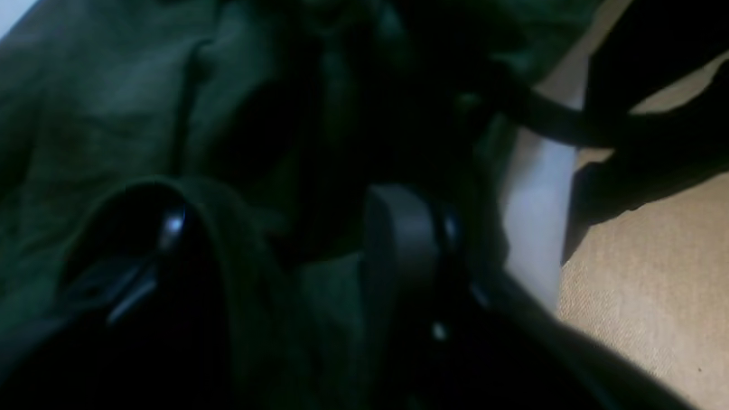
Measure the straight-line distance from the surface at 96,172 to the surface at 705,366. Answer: ~50.8 inches
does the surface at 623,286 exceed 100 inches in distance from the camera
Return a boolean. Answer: false
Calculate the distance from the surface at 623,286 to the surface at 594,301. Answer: ~3.2 inches
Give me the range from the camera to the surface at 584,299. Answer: ~42.0 inches
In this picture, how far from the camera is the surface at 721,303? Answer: ~45.4 inches
